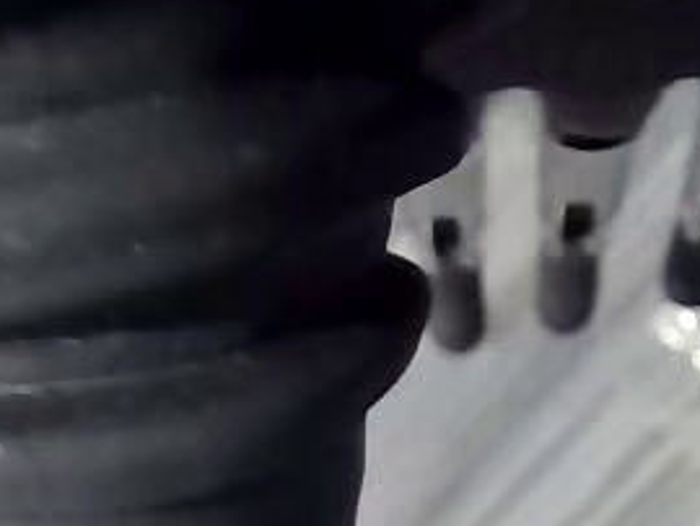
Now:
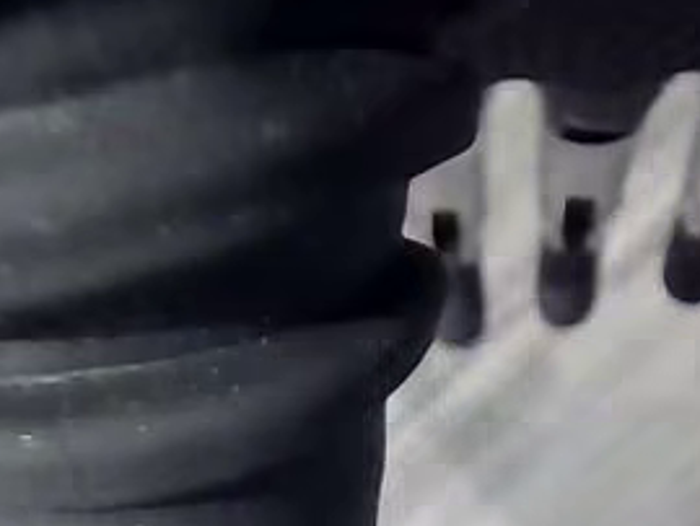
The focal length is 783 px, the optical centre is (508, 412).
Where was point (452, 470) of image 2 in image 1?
hidden
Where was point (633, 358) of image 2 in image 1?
hidden
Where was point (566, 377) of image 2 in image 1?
hidden
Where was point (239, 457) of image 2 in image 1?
on the gripper
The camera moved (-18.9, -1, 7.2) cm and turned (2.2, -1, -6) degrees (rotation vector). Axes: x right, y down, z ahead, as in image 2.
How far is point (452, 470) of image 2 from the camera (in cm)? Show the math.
In image 1: hidden, so can't triangulate
Depth ≈ 68.7 cm
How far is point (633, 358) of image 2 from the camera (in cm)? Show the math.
In image 1: hidden, so can't triangulate
Depth ≈ 63.7 cm
